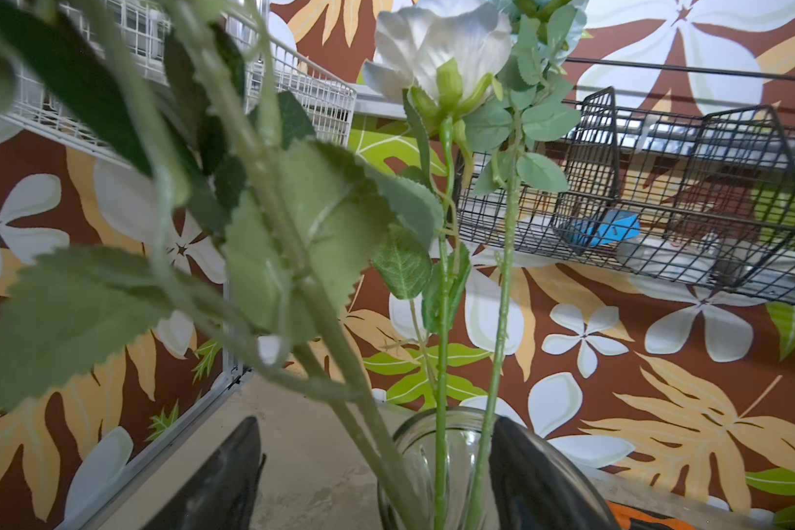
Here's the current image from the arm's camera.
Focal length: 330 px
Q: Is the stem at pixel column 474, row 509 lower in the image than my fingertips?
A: Yes.
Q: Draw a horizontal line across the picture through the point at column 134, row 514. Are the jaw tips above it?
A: Yes.
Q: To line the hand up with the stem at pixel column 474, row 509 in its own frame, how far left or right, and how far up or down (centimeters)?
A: Move the gripper 4.1 cm right and 6.5 cm down.
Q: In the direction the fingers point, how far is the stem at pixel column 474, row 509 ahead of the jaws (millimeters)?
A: I'd say 15 mm.
